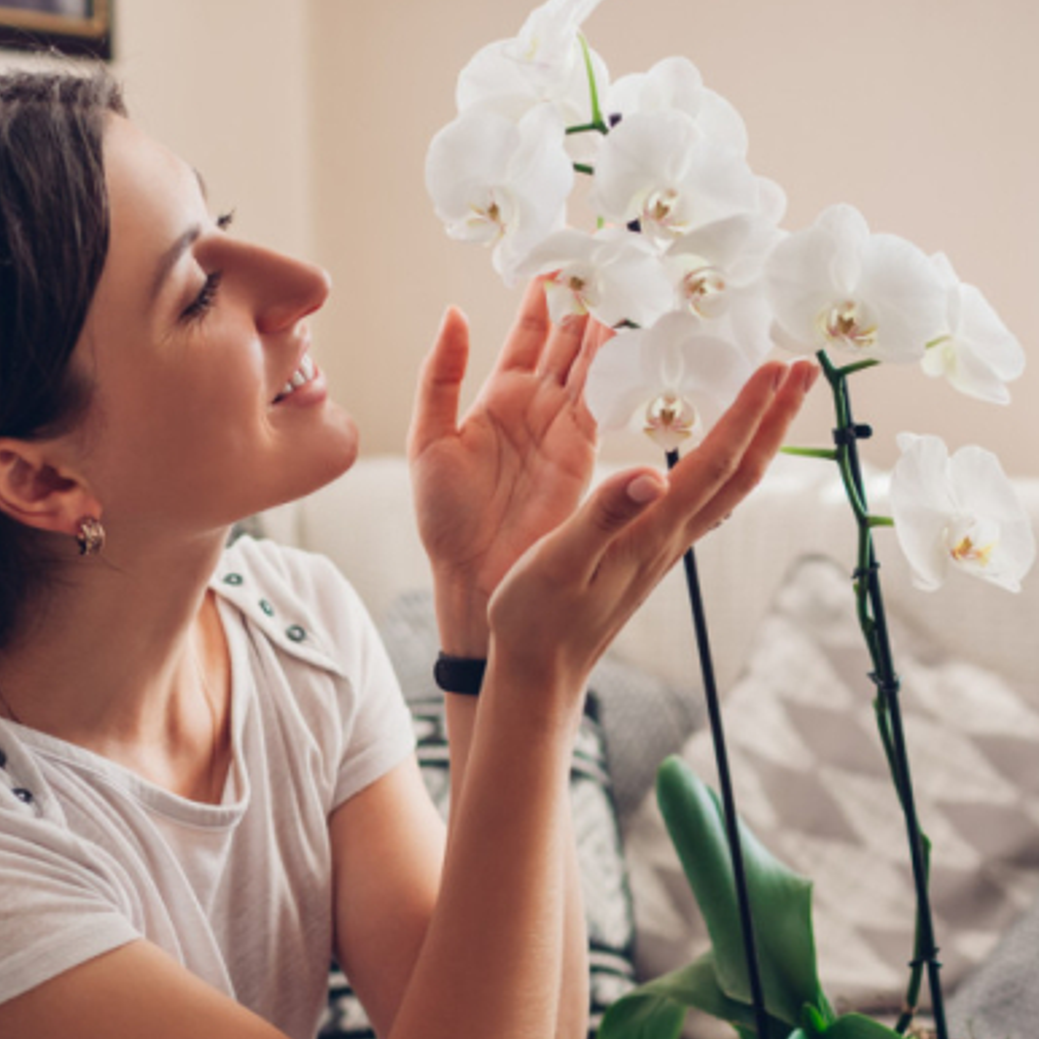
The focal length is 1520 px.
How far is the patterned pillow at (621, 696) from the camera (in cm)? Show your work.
Opposite edges: (386, 611), (661, 761)
Real size: about 39.8 cm
Size in pixels = sqrt((661 - 386)^2 + (761 - 611)^2) = 313 px
Depth = focal length * real size / size in pixels = 1520 * 39.8 / 313 = 193.3 cm
